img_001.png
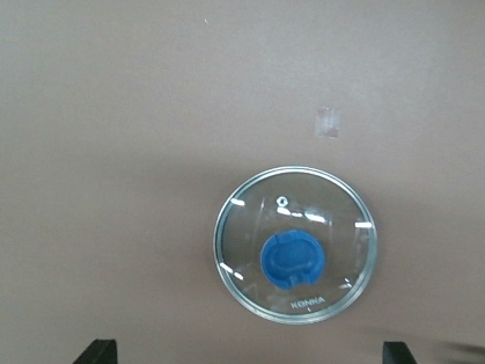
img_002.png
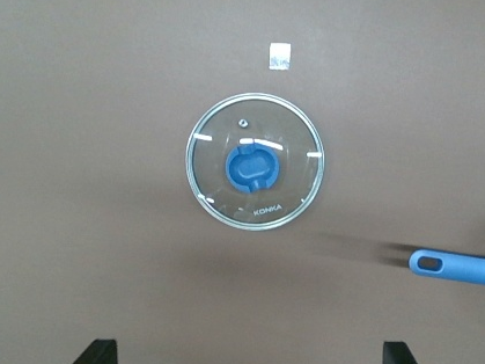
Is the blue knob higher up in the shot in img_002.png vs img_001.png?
yes

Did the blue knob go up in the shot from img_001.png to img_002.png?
yes

